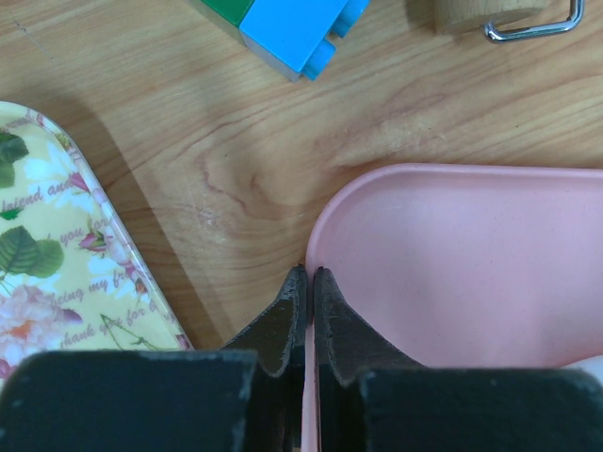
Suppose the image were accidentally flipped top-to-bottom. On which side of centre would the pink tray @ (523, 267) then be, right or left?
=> Right
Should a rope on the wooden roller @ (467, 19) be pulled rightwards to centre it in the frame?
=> No
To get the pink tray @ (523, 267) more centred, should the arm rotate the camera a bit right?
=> Yes
